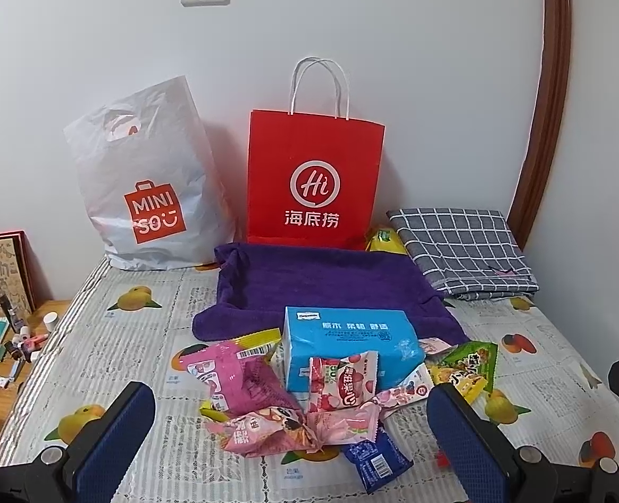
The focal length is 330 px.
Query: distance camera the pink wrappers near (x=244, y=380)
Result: 27.7 centimetres.
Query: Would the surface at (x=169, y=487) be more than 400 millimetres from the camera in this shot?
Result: No.
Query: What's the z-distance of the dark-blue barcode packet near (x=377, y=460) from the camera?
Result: 24.7 centimetres.
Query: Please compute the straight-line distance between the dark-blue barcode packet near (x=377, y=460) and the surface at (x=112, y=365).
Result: 31.8 centimetres.
